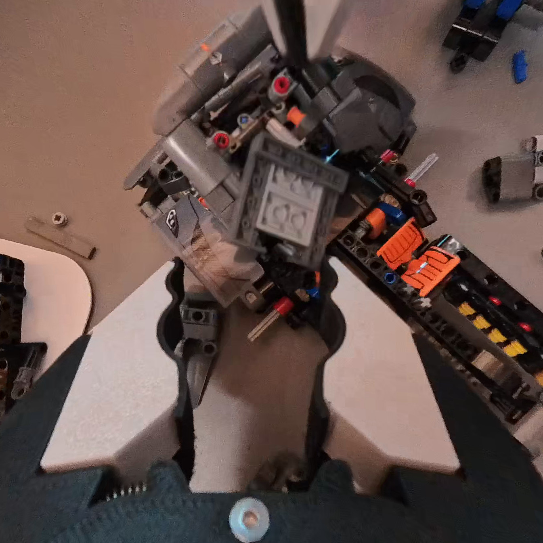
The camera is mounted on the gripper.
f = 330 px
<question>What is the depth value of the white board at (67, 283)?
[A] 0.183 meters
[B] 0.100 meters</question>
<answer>[A]</answer>
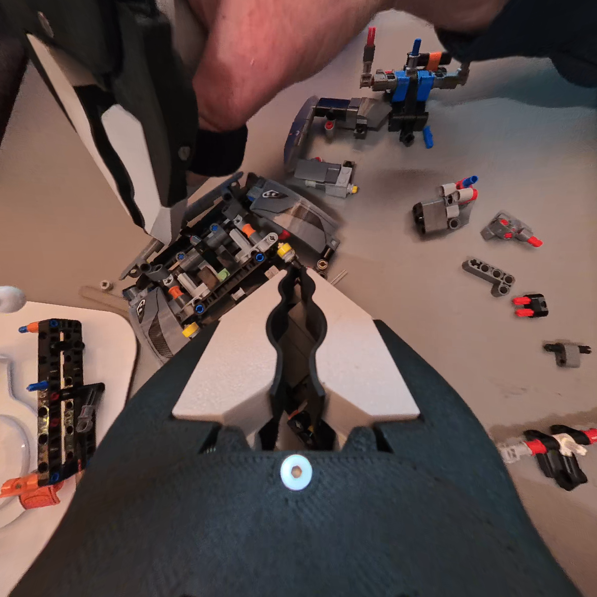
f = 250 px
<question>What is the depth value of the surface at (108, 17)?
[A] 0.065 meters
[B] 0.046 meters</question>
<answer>[A]</answer>
